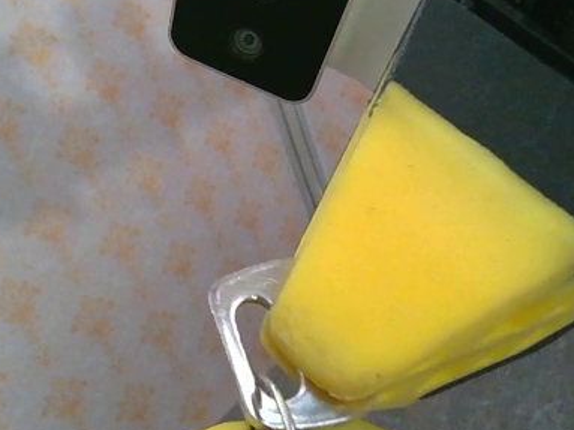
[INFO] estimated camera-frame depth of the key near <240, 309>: 0.083 meters
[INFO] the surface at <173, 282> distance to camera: 0.775 meters
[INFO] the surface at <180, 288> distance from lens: 0.784 meters
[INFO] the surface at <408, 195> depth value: 0.075 meters
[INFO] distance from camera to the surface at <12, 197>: 0.631 meters
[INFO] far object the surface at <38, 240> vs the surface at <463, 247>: the surface at <38, 240>
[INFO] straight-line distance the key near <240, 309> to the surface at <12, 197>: 0.620 meters
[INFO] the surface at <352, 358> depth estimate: 0.073 meters
